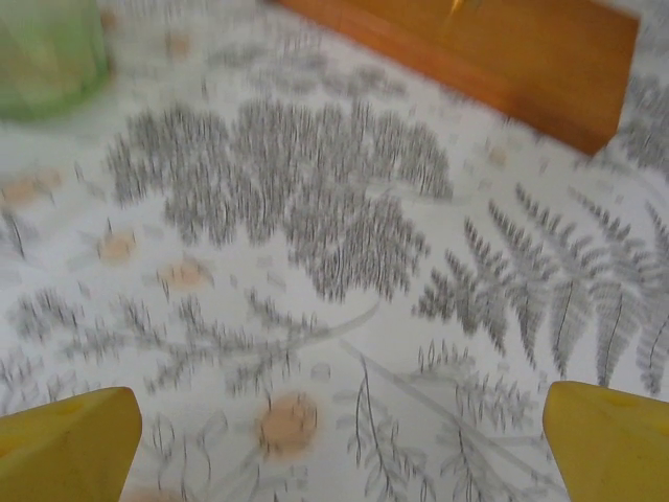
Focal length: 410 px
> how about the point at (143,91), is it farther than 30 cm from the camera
no
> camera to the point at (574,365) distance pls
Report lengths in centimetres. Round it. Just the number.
16
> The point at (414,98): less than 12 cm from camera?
no
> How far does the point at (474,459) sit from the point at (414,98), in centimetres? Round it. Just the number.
17
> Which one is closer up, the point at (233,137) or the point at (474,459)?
point at (474,459)
